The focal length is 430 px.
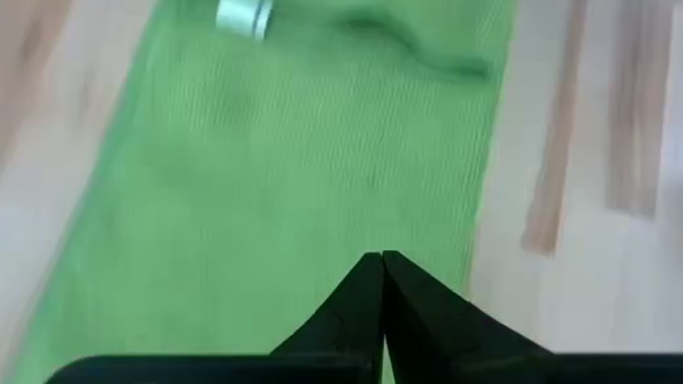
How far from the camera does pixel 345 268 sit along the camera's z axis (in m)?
0.166

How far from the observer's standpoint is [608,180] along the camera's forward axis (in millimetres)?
185

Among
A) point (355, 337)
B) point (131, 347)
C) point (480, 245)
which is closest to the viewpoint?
point (355, 337)

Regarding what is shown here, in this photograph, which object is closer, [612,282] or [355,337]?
[355,337]

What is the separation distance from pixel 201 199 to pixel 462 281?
0.354 ft

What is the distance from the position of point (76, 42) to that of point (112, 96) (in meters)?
0.028

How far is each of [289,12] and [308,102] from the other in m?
0.042

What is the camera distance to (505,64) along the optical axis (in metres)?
0.190

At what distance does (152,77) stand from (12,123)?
0.182 ft

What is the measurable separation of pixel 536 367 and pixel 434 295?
42 mm

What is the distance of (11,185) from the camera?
158mm

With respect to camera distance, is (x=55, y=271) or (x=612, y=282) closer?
(x=55, y=271)

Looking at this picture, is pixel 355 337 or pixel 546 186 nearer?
pixel 355 337

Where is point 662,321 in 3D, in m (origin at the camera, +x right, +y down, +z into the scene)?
(0.134, 0.054, 0.175)

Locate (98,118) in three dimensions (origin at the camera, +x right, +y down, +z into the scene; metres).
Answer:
(-0.096, -0.029, 0.166)

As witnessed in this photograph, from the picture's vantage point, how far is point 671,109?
195 mm

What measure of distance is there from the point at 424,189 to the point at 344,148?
0.121 feet

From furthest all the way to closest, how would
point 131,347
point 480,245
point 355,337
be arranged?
point 480,245, point 131,347, point 355,337

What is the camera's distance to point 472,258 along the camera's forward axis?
17.2 centimetres

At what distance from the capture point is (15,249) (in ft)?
0.506

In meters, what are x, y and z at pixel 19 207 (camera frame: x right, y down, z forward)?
(-0.121, 0.006, 0.157)

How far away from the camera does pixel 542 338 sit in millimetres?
169

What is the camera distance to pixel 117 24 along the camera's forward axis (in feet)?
0.573
